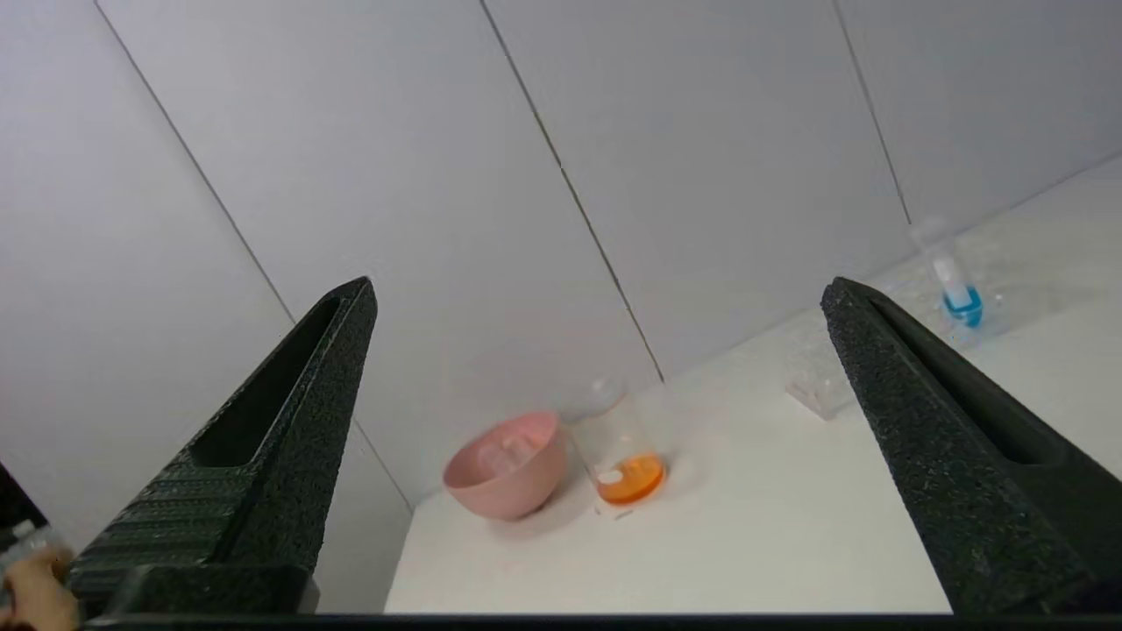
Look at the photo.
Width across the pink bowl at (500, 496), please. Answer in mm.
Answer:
My estimate is 130 mm.
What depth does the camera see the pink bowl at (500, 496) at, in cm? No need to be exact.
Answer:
Depth: 59 cm.
